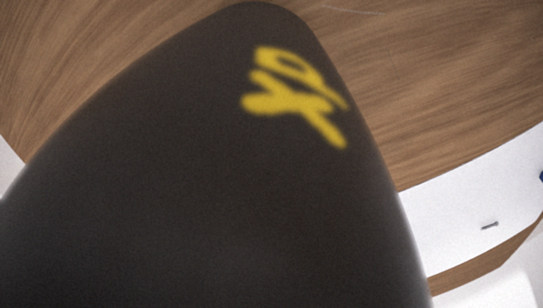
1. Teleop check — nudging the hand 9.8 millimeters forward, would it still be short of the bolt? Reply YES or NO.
YES
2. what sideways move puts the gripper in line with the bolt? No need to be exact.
Right 302 millimeters
